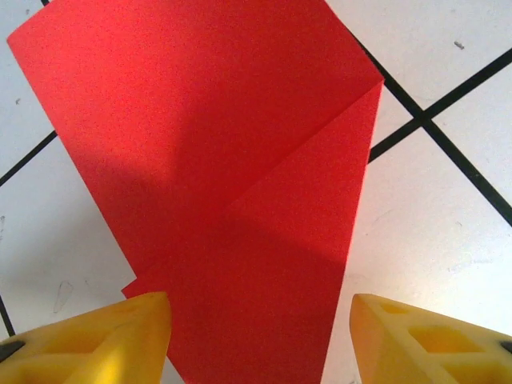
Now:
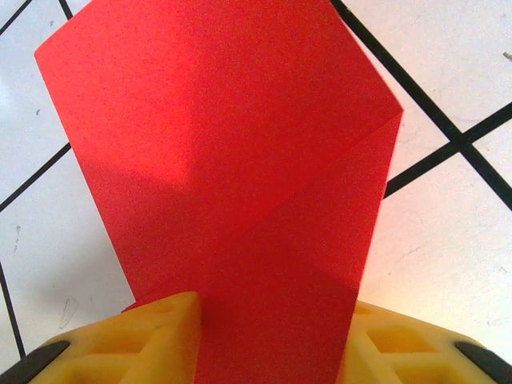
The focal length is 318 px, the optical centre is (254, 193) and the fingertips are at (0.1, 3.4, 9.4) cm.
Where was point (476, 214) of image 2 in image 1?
[437, 178]
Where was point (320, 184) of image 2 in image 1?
[305, 156]
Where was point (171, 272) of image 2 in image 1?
[164, 249]
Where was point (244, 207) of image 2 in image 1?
[230, 181]
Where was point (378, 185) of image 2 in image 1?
[362, 151]
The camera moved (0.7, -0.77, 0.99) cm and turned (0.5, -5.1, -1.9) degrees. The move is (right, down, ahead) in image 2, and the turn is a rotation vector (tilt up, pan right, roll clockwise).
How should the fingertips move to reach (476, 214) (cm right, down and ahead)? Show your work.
In image 1: (437, 178)
Lens distortion: small
With the camera's turn undone = (437, 178) rotated by (-0.5, 5.1, 1.9) degrees = (477, 187)
Shift in y = 187 − 214 = -27 px
Pixels from centre = 187 − 193 = -6 px
Depth = (focal length × move down − pixels from centre × move ahead) / shift = (318 × (-0.77) − (-6) × 0.99) / (-27) = (-244.86 − (-5.94)) / (-27) = -238.92 / (-27) = 8.8 cm
Right of the camera = (x − centre x) × depth / focal length = (476 − 254) × 8.8 / 318 = 6.1 cm
Down from the camera = (y − centre y) × depth / focal length = (214 − 193) × 8.8 / 318 = 0.6 cm
Offset = (right, down, depth) − fingertips = (6.1, 0.6, 8.8) − (0.1, 3.4, 9.4) = (6.0, -2.8, -0.6) cm
Between the fingers? no
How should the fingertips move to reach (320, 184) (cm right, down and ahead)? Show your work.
In image 1: (305, 156)
Lens distortion: small
With the camera's turn undone = (305, 156) rotated by (-0.5, 5.1, 1.9) degrees = (336, 160)
Shift in y = 160 − 184 = -24 px
Pixels from centre = 160 − 193 = -33 px
Depth = (focal length × move down − pixels from centre × move ahead) / shift = (318 × (-0.77) − (-33) × 0.99) / (-24) = (-244.86 − (-32.67)) / (-24) = -212.19 / (-24) = 8.8 cm
Right of the camera = (x − centre x) × depth / focal length = (320 − 254) × 8.8 / 318 = 1.8 cm
Down from the camera = (y − centre y) × depth / focal length = (184 − 193) × 8.8 / 318 = -0.2 cm
Offset = (right, down, depth) − fingertips = (1.8, -0.2, 8.8) − (0.1, 3.4, 9.4) = (1.7, -3.6, -0.6) cm
Between the fingers? no
